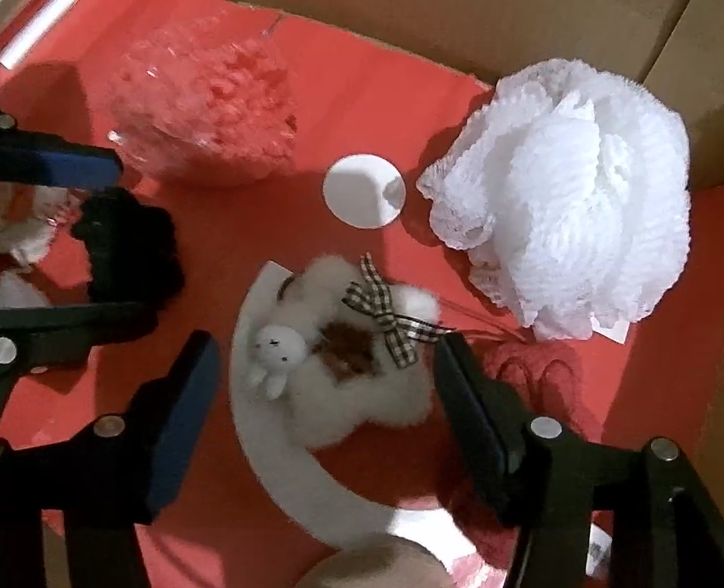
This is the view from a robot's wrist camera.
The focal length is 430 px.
Please tell me the depth of pixel (128,102) as seen from the camera.
(a) 0.07 m
(b) 0.12 m
(c) 0.04 m
b
For the log: distance between pixel (253,137) and pixel (548,87)?
(a) 0.20 m
(b) 0.42 m
(c) 0.10 m
c
Find the depth of pixel (205,438).
(a) 0.04 m
(b) 0.24 m
(c) 0.08 m
(d) 0.14 m
d
How far is it from pixel (276,528) over to pixel (205,438)? No need to be exact.
0.04 m
Could you figure out which of pixel (253,137) and pixel (429,10) is farther away?
(a) pixel (429,10)
(b) pixel (253,137)
a
Tell me the distance from the viewpoint to pixel (548,87).
(a) 0.12 m
(b) 0.04 m
(c) 0.03 m
(d) 0.07 m
a
Say whether pixel (276,528) is located less than 0.2 m from the camera that shot this.
(a) Yes
(b) No
a
